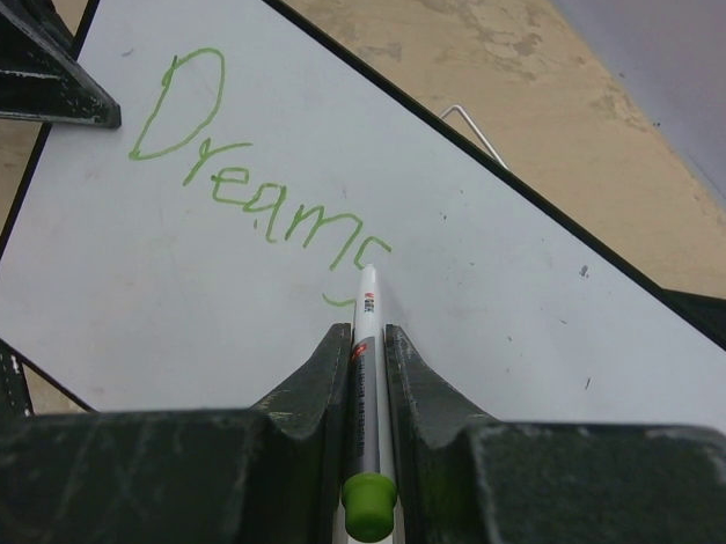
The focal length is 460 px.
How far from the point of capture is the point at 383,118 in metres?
0.23

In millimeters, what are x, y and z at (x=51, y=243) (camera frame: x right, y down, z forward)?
(-197, -18, 290)

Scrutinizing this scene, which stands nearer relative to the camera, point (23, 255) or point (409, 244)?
point (409, 244)

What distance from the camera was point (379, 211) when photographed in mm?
243

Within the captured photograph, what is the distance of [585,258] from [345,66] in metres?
0.16

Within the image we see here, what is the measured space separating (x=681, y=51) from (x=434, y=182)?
0.46 m

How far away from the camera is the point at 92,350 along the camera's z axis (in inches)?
11.81

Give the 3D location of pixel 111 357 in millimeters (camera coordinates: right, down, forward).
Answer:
(-164, 56, 298)

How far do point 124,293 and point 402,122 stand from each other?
0.653 feet

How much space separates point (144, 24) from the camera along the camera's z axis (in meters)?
0.25

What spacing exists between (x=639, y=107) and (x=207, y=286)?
21.67 inches

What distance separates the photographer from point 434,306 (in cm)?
24.8

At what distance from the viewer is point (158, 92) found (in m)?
0.25

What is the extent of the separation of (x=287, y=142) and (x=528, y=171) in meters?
0.33

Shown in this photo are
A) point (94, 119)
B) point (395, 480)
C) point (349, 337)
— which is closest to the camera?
point (395, 480)

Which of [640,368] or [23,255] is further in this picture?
[23,255]

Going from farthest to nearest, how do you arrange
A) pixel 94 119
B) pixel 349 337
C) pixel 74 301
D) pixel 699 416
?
1. pixel 74 301
2. pixel 94 119
3. pixel 699 416
4. pixel 349 337

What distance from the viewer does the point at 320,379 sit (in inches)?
3.81

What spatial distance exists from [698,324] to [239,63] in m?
0.27

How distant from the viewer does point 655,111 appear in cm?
54.1

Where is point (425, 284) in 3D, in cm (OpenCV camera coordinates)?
(3.4, 0.7, 24.6)

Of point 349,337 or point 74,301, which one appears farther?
point 74,301

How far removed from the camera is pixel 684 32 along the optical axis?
489 mm
